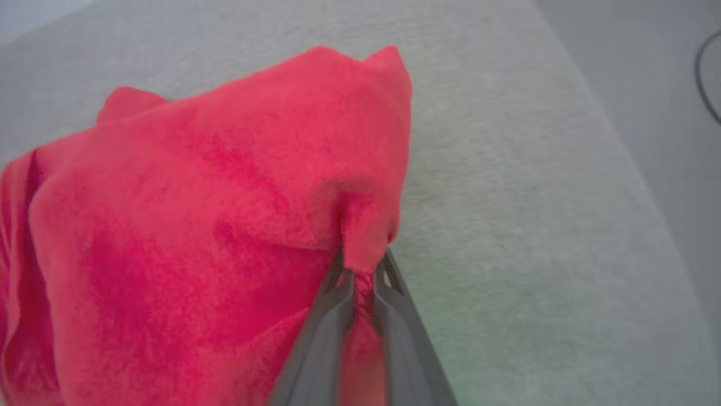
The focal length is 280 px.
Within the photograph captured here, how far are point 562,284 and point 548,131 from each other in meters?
0.085

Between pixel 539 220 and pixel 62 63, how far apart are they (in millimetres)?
378

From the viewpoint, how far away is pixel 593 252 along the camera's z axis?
0.135m

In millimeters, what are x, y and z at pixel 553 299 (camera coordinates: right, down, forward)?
(94, 46, 132)

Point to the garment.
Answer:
(197, 197)

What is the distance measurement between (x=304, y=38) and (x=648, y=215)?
234 mm

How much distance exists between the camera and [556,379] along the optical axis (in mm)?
122

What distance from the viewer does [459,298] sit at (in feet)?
0.452

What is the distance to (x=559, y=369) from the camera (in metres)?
0.123

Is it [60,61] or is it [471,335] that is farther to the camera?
[60,61]

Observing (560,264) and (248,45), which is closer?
(560,264)

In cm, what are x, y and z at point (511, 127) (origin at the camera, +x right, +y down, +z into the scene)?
(8.8, -4.4, 16.0)

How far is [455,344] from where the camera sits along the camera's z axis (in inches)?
5.20

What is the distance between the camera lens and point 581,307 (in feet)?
0.423

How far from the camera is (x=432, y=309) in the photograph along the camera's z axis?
0.452 ft

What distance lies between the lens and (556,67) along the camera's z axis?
170mm

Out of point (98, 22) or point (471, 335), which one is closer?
point (471, 335)
